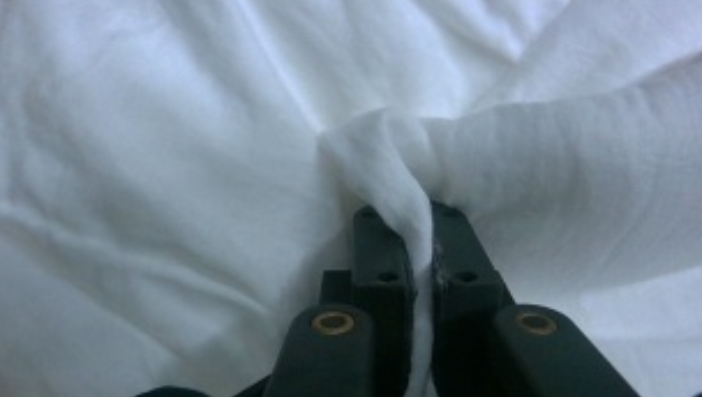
- Depth of pixel column 21, row 155 from the viewer?
- About 0.119 m.
- How far away from the viewer does pixel column 677, row 280 sit?
- About 0.158 m.
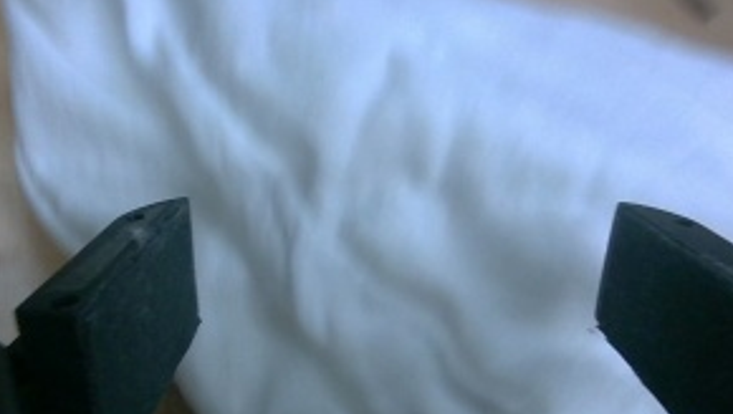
- Depth of pixel column 92, row 400 from the viewer?
- About 0.065 m.
- How far away from the viewer does pixel column 251, row 210 sit?
- About 0.158 m.
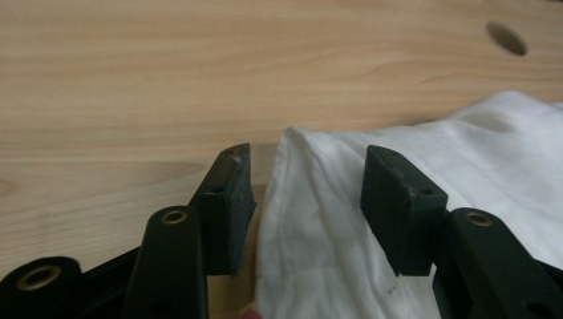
- Depth of pixel column 32, row 29 from the viewer?
- About 0.147 m.
- How far away from the viewer does pixel column 105, row 122 sit?
- About 0.134 m.
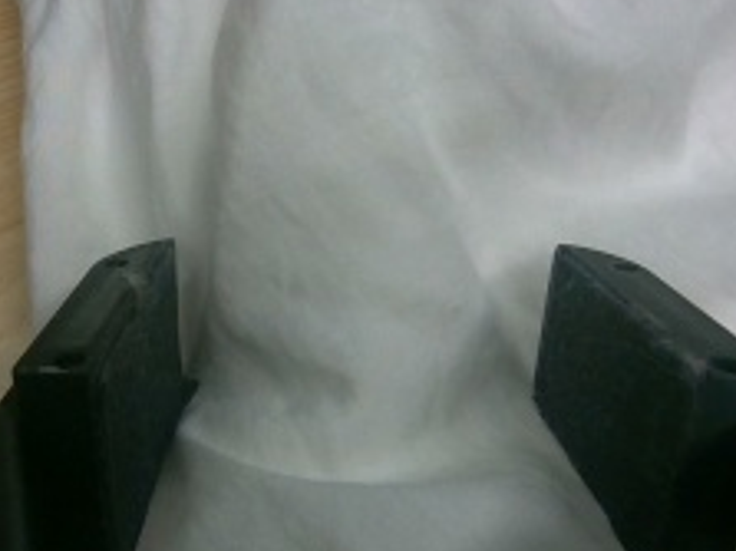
- Depth of pixel column 288, row 328 from the viewer?
- About 0.125 m.
- How far away from the viewer does pixel column 14, row 41 sit?
- About 0.132 m.
